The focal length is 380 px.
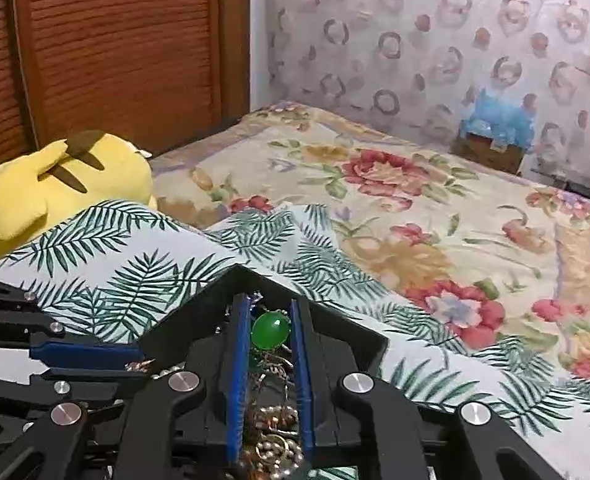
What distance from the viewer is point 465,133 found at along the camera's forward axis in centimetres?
168.2

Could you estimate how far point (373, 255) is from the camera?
0.806 metres

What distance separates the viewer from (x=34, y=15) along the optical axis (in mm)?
609

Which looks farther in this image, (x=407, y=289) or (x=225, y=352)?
(x=407, y=289)

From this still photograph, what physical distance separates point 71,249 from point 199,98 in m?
1.002

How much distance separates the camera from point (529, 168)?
171.1cm

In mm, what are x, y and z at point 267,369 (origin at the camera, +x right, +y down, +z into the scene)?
(-19, 93, 261)

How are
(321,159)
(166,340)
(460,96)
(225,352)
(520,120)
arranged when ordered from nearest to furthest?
(225,352) < (166,340) < (321,159) < (520,120) < (460,96)

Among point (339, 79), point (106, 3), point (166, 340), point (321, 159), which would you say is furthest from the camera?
point (339, 79)

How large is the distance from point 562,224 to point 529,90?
0.979 meters

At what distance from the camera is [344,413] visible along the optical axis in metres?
0.073

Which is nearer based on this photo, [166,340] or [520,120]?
[166,340]

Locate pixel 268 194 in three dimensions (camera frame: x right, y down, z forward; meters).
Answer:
(-0.068, -0.119, 0.998)

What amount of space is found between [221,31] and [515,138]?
141.5 centimetres

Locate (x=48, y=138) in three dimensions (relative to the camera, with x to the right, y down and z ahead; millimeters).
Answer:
(-615, -246, 787)

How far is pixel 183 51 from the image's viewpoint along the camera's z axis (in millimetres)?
1087

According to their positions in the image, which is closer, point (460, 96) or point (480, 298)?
point (480, 298)

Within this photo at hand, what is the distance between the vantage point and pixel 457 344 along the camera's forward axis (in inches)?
23.55

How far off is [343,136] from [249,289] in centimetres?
112.0

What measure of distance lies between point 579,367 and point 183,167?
1042 millimetres

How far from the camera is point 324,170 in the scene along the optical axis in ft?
3.714

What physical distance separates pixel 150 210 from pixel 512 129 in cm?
177.3

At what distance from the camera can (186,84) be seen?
3.792 feet
